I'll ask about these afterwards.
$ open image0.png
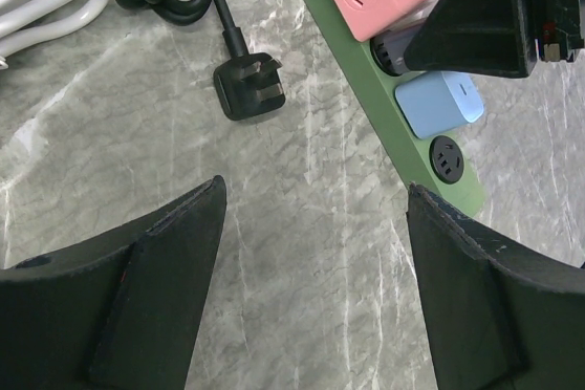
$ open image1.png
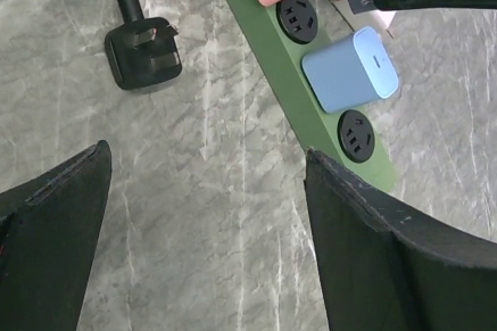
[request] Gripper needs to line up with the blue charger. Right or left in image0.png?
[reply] Right.
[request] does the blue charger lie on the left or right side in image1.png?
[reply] Right.
